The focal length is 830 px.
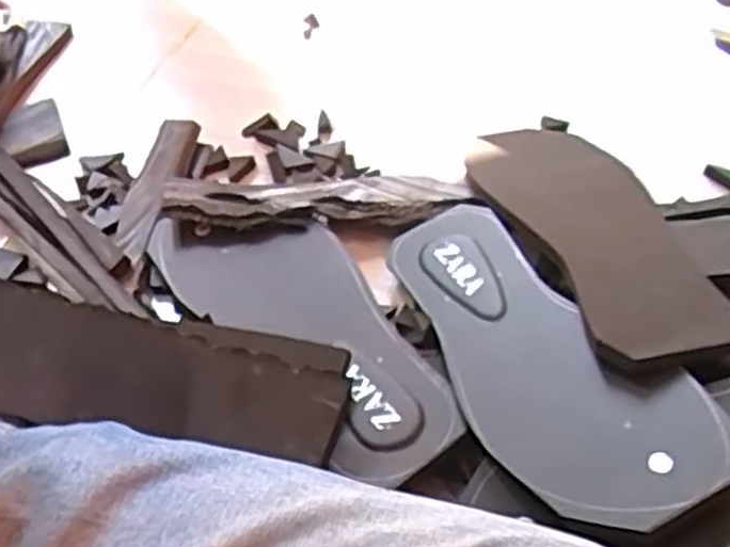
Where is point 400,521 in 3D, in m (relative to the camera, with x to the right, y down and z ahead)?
(0.013, 0.091, 0.304)

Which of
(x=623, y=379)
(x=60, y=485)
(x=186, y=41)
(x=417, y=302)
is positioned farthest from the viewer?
(x=186, y=41)

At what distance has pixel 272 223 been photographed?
0.546 meters

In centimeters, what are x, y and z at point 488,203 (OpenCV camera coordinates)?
(8.0, -4.6, 53.6)

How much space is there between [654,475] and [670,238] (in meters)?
0.167

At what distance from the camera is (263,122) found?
644 millimetres

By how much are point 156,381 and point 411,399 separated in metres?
0.140

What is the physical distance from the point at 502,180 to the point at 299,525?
0.336 metres

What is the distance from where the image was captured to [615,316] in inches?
17.05

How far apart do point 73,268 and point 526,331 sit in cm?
29.1

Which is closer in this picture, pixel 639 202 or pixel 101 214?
pixel 639 202

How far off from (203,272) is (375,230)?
0.380 ft

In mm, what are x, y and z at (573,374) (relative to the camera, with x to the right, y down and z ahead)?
(109, 53, 431)

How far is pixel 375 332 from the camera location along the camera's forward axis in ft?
1.617

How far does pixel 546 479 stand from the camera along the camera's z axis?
15.38 inches

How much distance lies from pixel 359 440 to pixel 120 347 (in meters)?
0.142

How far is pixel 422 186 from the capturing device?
57.1 centimetres

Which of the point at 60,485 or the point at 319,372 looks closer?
the point at 60,485

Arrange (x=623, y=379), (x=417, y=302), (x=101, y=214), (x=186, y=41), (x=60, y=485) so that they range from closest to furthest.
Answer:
1. (x=60, y=485)
2. (x=623, y=379)
3. (x=417, y=302)
4. (x=101, y=214)
5. (x=186, y=41)

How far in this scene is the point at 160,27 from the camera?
76.1 cm

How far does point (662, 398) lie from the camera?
40.5cm

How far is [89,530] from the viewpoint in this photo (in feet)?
1.014
